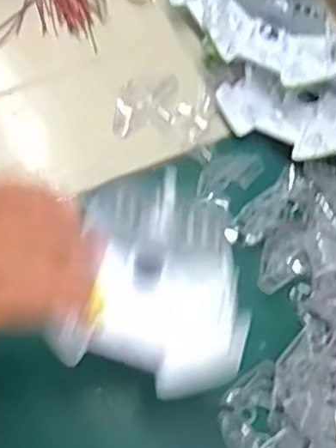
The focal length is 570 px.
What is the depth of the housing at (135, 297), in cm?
30.8
